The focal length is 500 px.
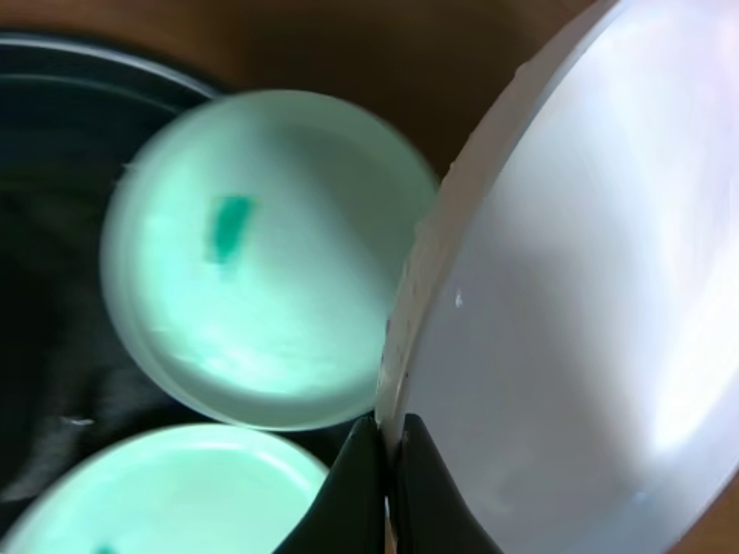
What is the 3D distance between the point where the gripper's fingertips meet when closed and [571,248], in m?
0.079

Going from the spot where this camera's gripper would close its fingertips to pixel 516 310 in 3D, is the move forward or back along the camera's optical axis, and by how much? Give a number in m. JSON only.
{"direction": "forward", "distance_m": 0.037}

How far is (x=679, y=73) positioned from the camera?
126mm

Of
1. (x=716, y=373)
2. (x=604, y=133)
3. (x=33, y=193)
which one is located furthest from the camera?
(x=33, y=193)

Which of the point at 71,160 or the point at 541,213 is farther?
the point at 71,160

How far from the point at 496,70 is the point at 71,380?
36.2 cm

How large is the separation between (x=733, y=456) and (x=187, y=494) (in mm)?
254

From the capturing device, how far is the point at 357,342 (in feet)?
1.018

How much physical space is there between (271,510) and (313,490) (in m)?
0.025

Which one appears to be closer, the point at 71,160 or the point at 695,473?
the point at 695,473

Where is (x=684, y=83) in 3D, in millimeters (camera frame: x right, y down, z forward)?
(83, -51, 129)

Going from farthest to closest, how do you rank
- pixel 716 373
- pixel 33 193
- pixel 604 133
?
pixel 33 193 > pixel 716 373 > pixel 604 133

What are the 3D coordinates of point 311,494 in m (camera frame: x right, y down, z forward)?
(-0.033, 0.125, 0.286)

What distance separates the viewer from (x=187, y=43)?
0.299 metres

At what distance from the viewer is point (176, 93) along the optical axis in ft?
0.950

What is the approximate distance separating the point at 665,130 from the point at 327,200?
7.61 inches

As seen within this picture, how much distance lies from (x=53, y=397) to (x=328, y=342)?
0.147 meters

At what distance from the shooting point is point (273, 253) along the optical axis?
298 millimetres

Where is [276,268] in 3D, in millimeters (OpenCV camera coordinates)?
(-55, -5, 299)

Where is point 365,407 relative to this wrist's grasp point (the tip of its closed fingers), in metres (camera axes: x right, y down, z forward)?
(-0.004, 0.043, 0.204)

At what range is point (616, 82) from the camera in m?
0.118

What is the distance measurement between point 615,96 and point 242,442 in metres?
0.244

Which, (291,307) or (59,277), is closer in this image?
(59,277)

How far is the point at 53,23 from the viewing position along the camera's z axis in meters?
0.271

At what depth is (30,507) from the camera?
24.6 centimetres

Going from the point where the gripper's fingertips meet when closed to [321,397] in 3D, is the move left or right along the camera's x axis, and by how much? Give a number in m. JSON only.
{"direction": "left", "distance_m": 0.031}

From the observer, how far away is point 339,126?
0.929 feet
